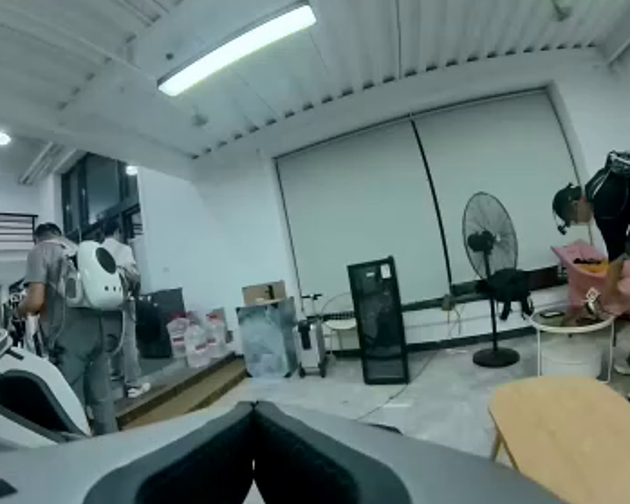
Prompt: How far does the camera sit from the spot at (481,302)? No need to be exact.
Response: It's 2.8 m away.

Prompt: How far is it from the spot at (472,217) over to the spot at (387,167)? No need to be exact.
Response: Around 1.2 m.

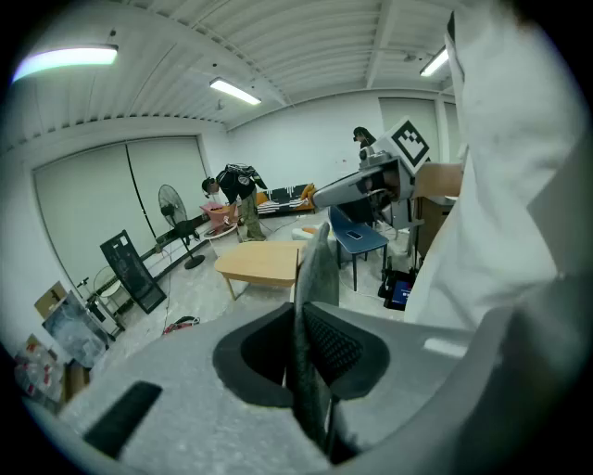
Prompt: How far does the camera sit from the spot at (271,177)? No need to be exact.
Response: It's 3.8 m away.

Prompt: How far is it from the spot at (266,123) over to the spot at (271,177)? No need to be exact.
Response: Around 1.5 m.

